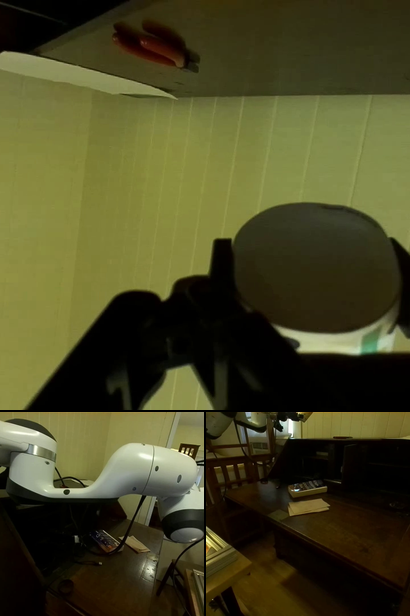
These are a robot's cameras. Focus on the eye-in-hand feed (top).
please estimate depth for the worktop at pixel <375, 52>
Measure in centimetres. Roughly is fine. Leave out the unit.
29

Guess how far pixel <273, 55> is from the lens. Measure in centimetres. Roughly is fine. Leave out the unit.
35

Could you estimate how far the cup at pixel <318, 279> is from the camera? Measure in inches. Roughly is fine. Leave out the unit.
5

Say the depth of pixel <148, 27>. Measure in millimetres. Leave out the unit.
332

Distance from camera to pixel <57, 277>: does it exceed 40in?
Yep.

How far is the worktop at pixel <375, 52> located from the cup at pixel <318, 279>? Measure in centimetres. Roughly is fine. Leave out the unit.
22

